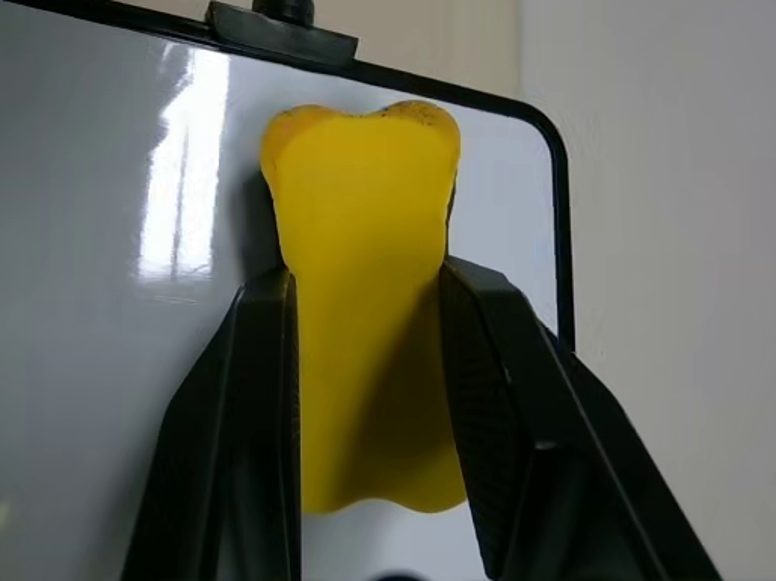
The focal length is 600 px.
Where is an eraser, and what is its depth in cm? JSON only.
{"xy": [364, 323], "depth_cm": 9.6}
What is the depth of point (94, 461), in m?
0.094
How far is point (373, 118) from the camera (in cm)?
9.8
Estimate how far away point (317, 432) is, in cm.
9.3
